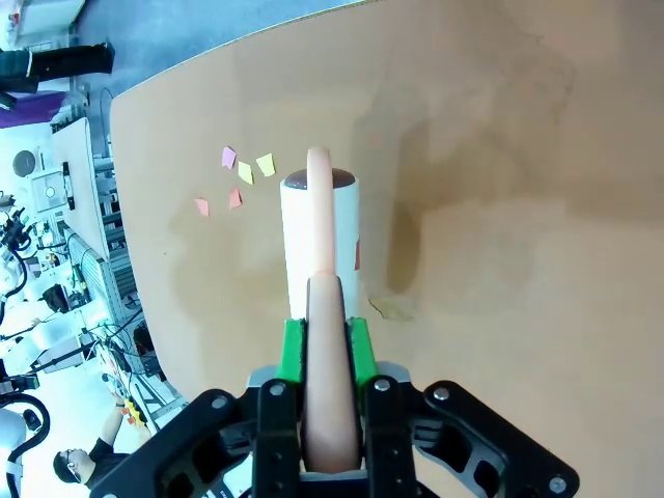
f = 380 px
the lint roller near column 319, row 239 distance from lens (cm): 15.9
sensor-to-reddish-brown table near column 508, row 188 distance (cm): 18.7
range to point column 476, row 293 (cm): 21.7
point column 502, row 122 distance from lens (cm): 17.8
